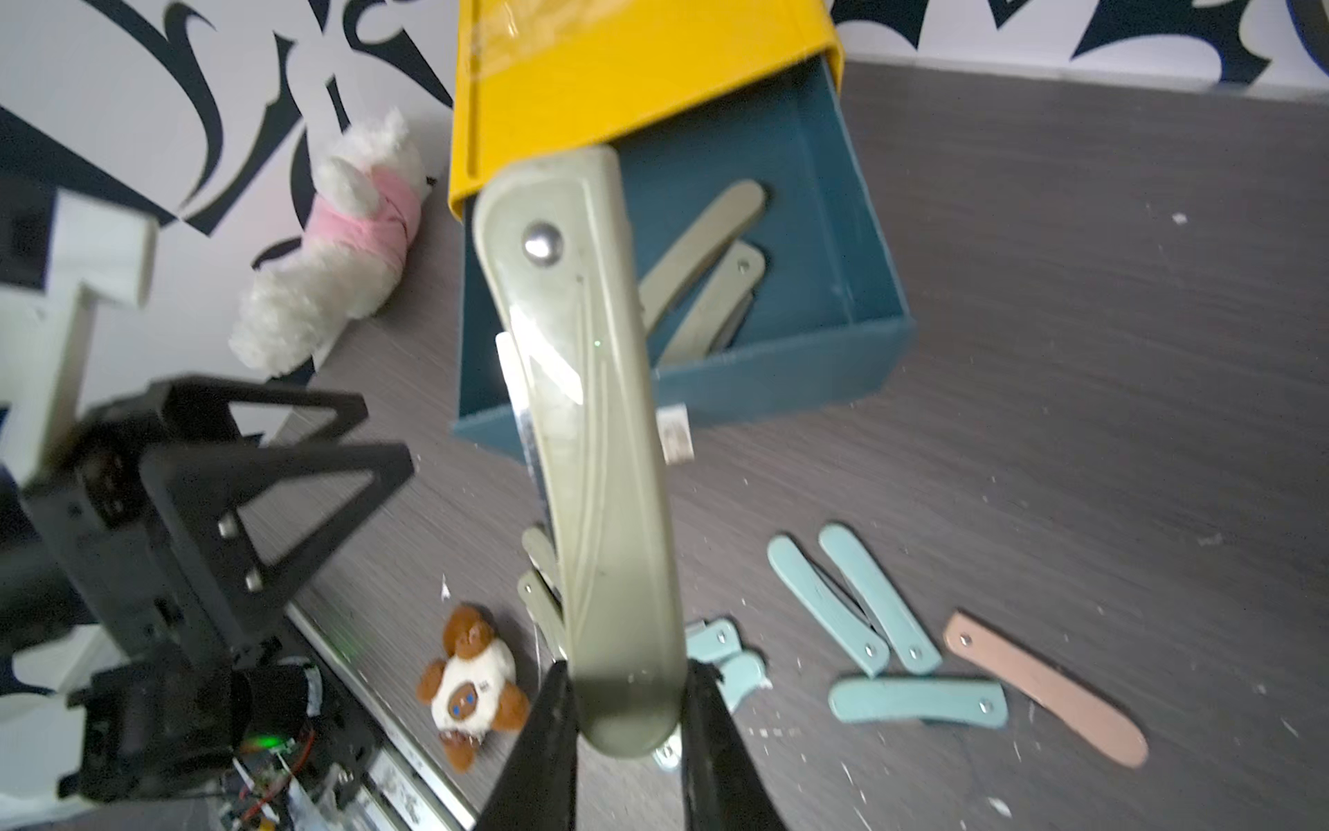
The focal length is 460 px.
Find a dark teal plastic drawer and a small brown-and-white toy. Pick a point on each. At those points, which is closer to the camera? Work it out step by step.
Dark teal plastic drawer: at (824, 338), depth: about 16.0 cm
Small brown-and-white toy: at (468, 687), depth: about 35.2 cm
Compare the depths: 16.0 < 35.2
Closer to the camera: dark teal plastic drawer
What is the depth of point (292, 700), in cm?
40.3
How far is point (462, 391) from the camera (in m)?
0.210
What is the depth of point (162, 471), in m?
0.141
